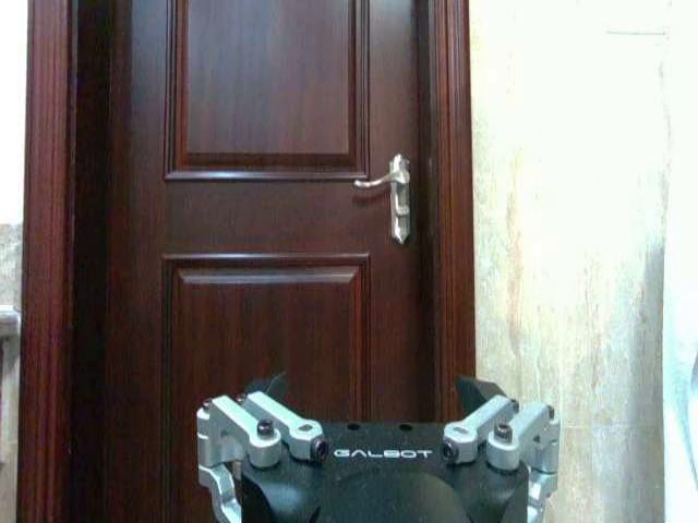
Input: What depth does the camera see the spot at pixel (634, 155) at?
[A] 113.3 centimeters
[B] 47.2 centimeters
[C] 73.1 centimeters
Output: [C]
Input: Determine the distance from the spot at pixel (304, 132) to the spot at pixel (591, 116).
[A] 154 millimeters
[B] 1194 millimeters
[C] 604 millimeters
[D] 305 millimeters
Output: [C]
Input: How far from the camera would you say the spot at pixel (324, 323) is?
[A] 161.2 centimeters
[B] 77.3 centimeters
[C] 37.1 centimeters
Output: [B]
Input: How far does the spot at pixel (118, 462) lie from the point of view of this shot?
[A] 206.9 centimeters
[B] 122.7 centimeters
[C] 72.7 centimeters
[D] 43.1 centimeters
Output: [C]
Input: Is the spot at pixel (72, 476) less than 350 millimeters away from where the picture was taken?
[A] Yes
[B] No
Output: [B]
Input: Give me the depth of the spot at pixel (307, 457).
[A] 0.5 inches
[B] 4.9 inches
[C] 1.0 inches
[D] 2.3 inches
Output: [B]
